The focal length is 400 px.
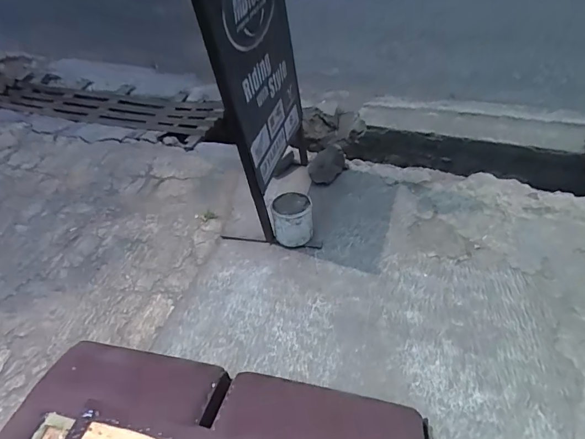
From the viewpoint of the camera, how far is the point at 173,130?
7.831ft

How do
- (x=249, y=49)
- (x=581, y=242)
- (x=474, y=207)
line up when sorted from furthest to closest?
(x=474, y=207)
(x=581, y=242)
(x=249, y=49)

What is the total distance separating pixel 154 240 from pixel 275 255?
58.2 cm

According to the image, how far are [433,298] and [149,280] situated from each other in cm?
116.0

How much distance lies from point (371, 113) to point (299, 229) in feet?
4.208

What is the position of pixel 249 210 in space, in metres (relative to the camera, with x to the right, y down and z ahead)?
(-0.201, -0.043, 1.884)

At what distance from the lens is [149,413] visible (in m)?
1.064

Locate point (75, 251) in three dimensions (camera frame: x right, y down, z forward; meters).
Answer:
(-0.964, 0.144, 1.781)

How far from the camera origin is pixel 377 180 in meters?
2.042

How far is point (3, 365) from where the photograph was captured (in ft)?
4.833

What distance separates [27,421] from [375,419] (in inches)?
38.41

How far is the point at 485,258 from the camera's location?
1647 millimetres

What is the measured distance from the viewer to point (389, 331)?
1.458 meters

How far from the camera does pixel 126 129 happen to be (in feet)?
7.565

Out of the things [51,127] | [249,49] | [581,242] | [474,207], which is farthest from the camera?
[51,127]

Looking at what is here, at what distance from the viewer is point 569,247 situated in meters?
1.641

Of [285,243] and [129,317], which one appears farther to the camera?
[285,243]

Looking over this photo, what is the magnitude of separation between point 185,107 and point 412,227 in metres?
1.764

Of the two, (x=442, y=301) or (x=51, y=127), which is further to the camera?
(x=51, y=127)

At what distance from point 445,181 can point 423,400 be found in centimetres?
112.8

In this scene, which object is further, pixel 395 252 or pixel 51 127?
pixel 51 127

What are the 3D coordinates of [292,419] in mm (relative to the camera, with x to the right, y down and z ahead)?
(-1, 559, 1119)

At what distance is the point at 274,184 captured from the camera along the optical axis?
1.982 metres
